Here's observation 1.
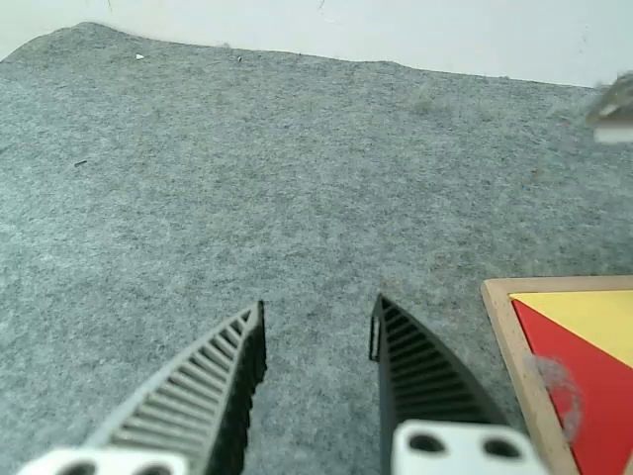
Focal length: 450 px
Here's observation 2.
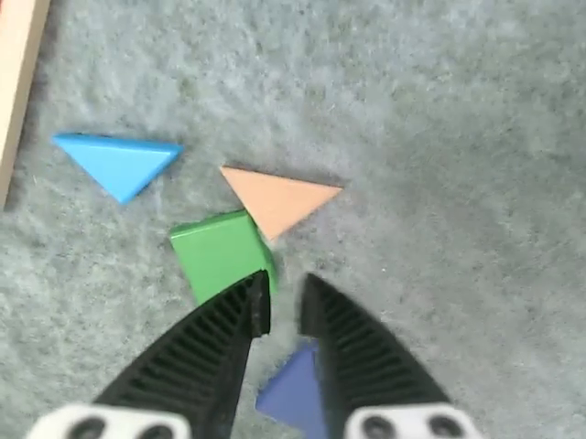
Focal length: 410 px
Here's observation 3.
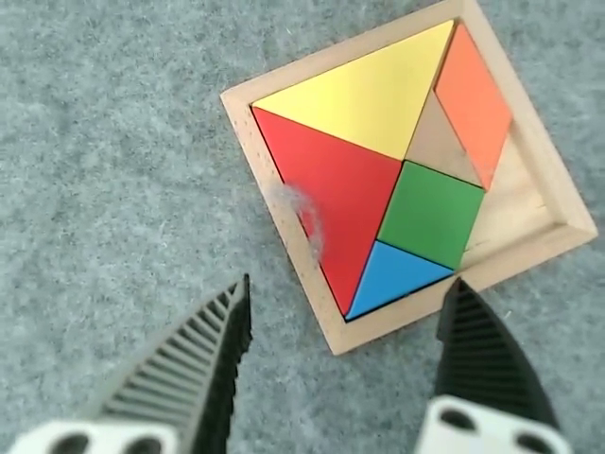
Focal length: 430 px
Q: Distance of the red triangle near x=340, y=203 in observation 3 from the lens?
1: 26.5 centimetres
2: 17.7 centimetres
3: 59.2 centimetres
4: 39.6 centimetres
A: 2: 17.7 centimetres
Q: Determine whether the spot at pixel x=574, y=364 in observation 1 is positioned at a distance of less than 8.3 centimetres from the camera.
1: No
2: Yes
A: 1: No
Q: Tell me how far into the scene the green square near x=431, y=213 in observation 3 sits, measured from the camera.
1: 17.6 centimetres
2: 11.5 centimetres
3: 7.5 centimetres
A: 1: 17.6 centimetres
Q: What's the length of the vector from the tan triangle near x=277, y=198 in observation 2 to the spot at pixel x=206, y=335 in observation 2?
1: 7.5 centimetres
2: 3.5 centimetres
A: 1: 7.5 centimetres
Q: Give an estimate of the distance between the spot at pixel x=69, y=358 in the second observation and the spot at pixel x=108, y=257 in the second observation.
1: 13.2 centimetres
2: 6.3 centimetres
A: 2: 6.3 centimetres
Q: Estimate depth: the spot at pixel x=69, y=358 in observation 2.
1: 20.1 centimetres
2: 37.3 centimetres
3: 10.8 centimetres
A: 1: 20.1 centimetres
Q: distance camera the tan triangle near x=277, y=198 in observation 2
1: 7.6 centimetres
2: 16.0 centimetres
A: 2: 16.0 centimetres
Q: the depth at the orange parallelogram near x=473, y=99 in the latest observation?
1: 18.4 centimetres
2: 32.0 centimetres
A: 1: 18.4 centimetres
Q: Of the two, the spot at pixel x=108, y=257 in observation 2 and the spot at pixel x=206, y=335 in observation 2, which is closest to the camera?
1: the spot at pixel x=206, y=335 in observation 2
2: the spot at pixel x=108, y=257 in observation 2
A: 1: the spot at pixel x=206, y=335 in observation 2
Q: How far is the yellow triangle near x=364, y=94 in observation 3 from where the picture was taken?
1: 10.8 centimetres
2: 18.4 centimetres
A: 2: 18.4 centimetres
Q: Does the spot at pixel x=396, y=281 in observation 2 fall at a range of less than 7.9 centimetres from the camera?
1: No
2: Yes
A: 1: No
